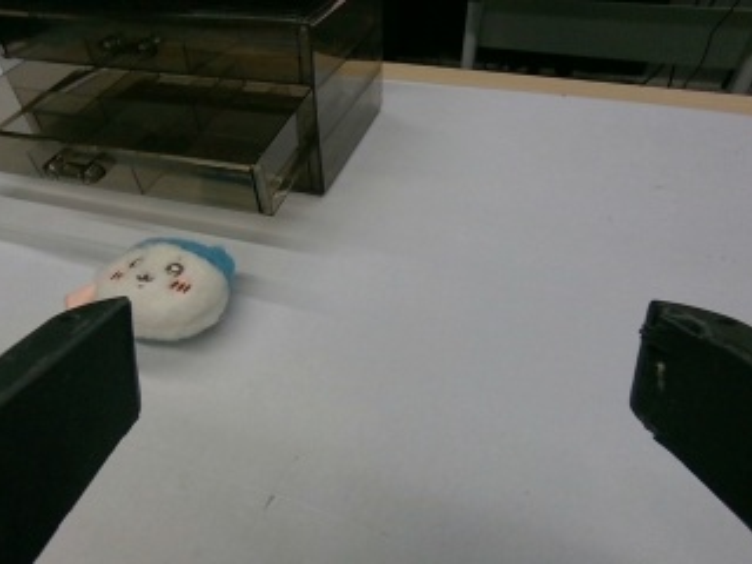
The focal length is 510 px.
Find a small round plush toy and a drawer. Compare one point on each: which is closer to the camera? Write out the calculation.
Small round plush toy: pixel (170, 276), depth ≈ 22.7 cm
Drawer: pixel (198, 139), depth ≈ 31.6 cm
Comparison: 22.7 < 31.6
Answer: small round plush toy
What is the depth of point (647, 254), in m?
0.269
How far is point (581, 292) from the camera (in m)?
0.252
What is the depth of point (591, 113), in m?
0.388
